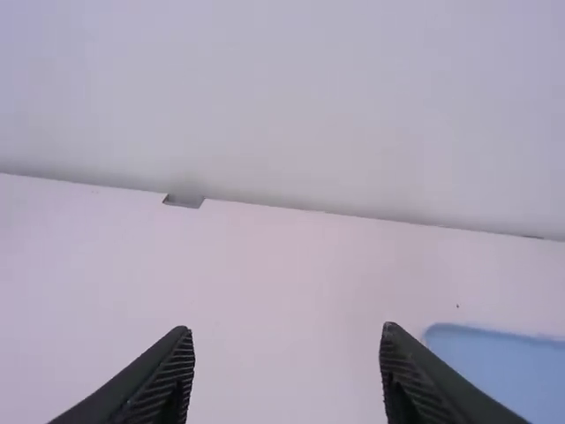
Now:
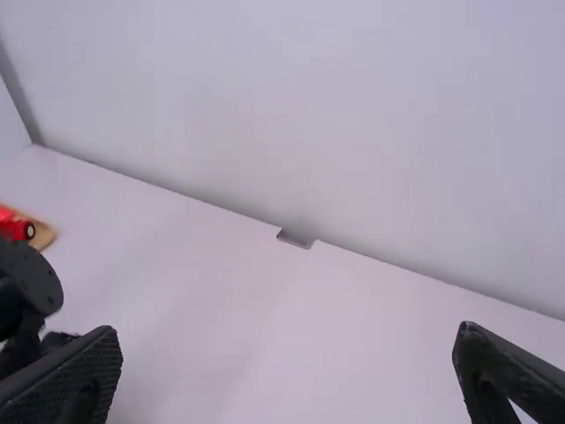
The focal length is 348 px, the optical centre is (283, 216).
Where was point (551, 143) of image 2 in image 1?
[396, 59]
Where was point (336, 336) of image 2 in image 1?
[236, 281]
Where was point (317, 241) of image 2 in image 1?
[206, 200]
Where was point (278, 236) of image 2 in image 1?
[164, 201]
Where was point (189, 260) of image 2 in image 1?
[60, 241]
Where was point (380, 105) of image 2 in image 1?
[241, 40]
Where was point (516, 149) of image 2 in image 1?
[370, 69]
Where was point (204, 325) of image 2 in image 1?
[85, 301]
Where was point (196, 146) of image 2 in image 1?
[50, 117]
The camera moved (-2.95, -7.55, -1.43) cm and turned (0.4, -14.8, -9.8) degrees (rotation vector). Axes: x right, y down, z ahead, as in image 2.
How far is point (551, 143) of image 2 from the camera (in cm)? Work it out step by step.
In image 1: (396, 59)
Lens distortion: small
With the camera's turn undone = (396, 59) rotated by (-0.4, 14.8, 9.8) degrees = (537, 73)
Disparity in y = 73 - 143 = -70 px
Pixels from centre = 73 - 216 = -143 px
Depth = (focal length * move down - pixels from centre * move ahead) / disparity = (348 * (-7.55) - (-143) * (-1.43)) / (-70) = (-2627.4 - 204.49) / (-70) = -2831.89 / (-70) = 40.5 cm
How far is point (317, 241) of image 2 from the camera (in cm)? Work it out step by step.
In image 1: (206, 200)
Lens distortion: small
With the camera's turn undone = (206, 200) rotated by (-0.4, 14.8, 9.8) degrees = (300, 198)
Disparity in y = 198 - 241 = -43 px
Pixels from centre = 198 - 216 = -18 px
Depth = (focal length * move down - pixels from centre * move ahead) / disparity = (348 * (-7.55) - (-18) * (-1.43)) / (-43) = (-2627.4 - 25.74) / (-43) = -2653.14 / (-43) = 61.7 cm
